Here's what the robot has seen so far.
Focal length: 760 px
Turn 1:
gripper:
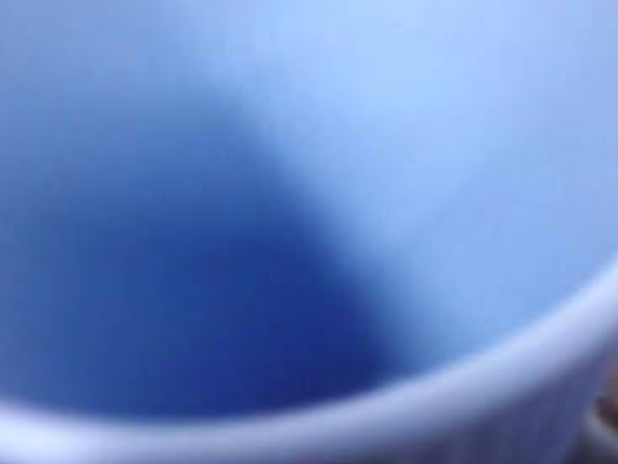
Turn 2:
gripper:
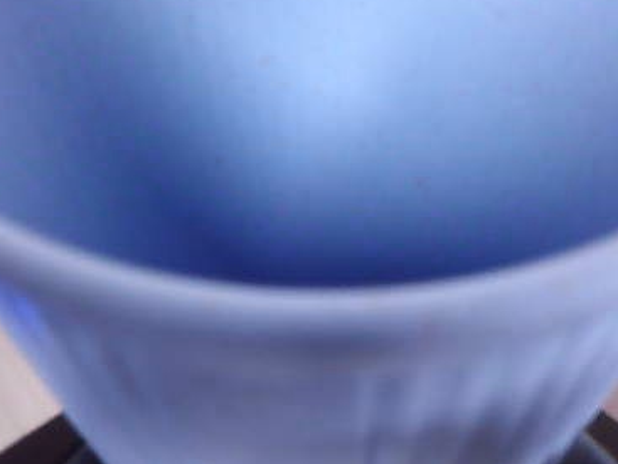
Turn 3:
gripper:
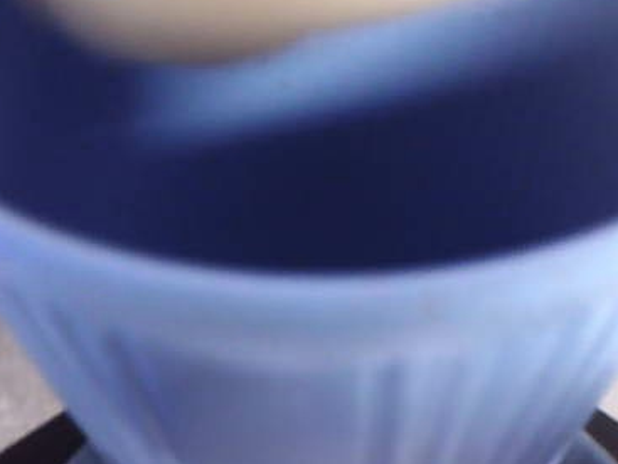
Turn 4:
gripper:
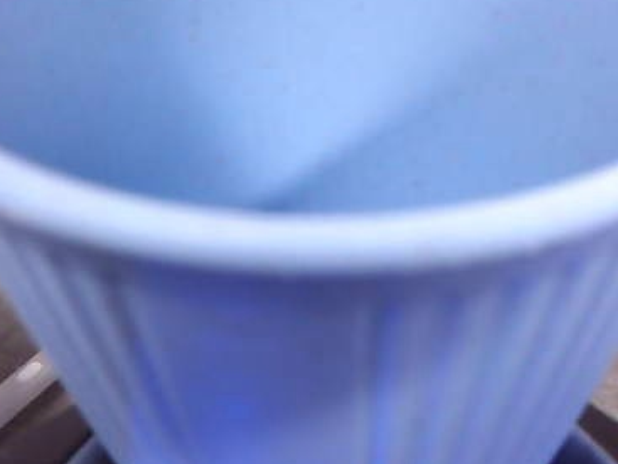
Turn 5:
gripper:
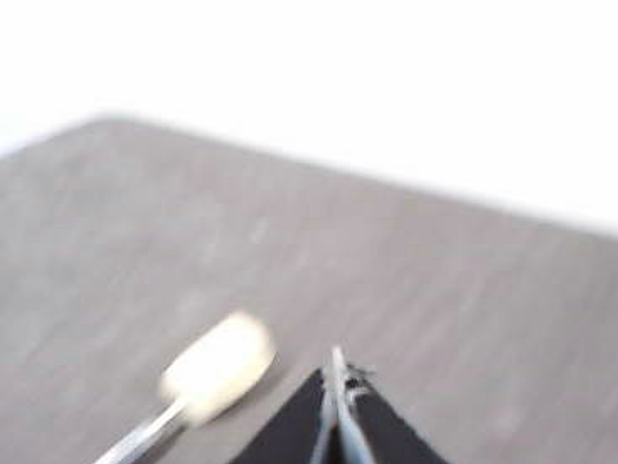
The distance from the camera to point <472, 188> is 866mm.
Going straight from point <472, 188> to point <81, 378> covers 476mm.
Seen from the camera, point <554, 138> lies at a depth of 791mm.
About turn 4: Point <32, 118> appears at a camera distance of 88mm.
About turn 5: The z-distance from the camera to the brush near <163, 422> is 566mm.
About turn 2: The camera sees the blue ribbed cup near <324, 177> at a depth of 122mm.
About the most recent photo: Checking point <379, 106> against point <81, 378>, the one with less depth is point <81, 378>.
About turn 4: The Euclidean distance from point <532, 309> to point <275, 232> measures 20mm.
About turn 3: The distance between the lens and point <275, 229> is 130mm.
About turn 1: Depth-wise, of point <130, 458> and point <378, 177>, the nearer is point <130, 458>.
